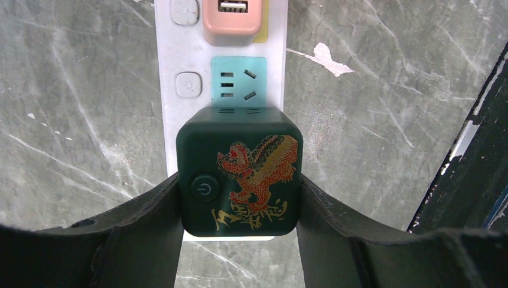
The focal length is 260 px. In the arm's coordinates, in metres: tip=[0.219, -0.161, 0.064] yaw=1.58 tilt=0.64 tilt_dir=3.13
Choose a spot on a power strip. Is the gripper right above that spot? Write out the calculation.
Power strip: at (187, 53)
Where the gripper would land: (242, 175)
Error right in the image ≈ -0.033 m
Error up in the image ≈ 0.068 m
Image right, in the arm's axes = (cos(yaw), sin(yaw)) = (cos(1.58), sin(1.58)) = (-0.009, 1.000)
Image up, in the arm's axes = (-sin(yaw), cos(yaw)) = (-1.000, -0.009)
Move = error right · image right + error up · image up = -0.033 · (-0.009, 1.000) + 0.068 · (-1.000, -0.009) = (-0.068, -0.034) m
New position = tip + move = (0.219, -0.161) + (-0.068, -0.034) = (0.151, -0.195) m
Length of the move = √((-0.068)² + (-0.034)²) = 0.076 m
Lined up (within 0.02 m)? 0.076 ≥ 0.02, so no
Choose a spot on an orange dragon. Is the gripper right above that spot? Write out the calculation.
Orange dragon: at (262, 167)
Where the gripper would land: (242, 175)
Error right in the image ≈ 0.009 m
Error up in the image ≈ 0.016 m
Image right, in the arm's axes = (cos(yaw), sin(yaw)) = (cos(1.58), sin(1.58)) = (-0.009, 1.000)
Image up, in the arm's axes = (-sin(yaw), cos(yaw)) = (-1.000, -0.009)
Move = error right · image right + error up · image up = 0.009 · (-0.009, 1.000) + 0.016 · (-1.000, -0.009) = (-0.016, 0.009) m
New position = tip + move = (0.219, -0.161) + (-0.016, 0.009) = (0.203, -0.152) m
Length of the move = √((-0.016)² + 0.009²) = 0.018 m
Lined up (within 0.02 m)? 0.018 < 0.02, so yes
